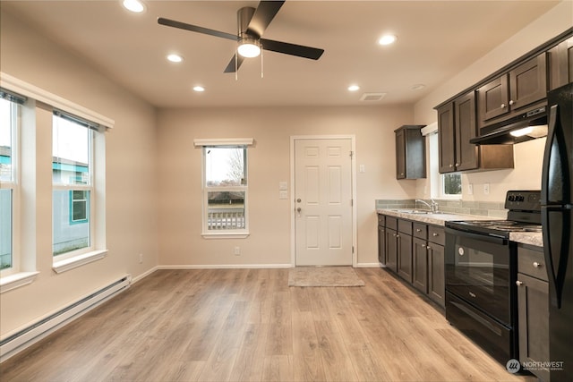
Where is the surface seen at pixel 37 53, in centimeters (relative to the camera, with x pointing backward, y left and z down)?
(-227, 213, -118)

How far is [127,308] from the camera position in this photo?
9.25ft

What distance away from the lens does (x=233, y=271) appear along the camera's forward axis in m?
4.16

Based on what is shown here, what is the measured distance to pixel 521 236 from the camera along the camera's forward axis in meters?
1.68

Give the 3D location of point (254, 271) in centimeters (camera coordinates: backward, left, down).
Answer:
(-412, 49, 125)

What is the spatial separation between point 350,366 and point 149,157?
382cm

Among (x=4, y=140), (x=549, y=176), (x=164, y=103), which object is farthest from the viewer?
(x=164, y=103)

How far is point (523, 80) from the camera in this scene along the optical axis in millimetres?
2064

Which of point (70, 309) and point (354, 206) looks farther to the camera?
point (354, 206)

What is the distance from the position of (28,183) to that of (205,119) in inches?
99.4

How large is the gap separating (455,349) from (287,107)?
3.68 m

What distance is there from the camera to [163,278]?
3.82m

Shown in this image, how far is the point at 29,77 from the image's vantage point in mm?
2191

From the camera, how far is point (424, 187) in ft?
13.2

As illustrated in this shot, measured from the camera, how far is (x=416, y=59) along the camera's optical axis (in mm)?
2846

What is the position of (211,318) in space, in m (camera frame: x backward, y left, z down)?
(-2.56, 0.72, 1.23)

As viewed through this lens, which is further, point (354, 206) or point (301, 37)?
point (354, 206)

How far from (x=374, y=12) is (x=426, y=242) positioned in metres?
2.26

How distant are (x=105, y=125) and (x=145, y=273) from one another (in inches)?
84.7

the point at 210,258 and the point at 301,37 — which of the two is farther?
the point at 210,258

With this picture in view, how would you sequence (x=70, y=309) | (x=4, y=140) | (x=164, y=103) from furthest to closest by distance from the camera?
(x=164, y=103), (x=70, y=309), (x=4, y=140)

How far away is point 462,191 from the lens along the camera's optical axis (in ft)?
10.6

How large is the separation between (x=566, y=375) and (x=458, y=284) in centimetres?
91
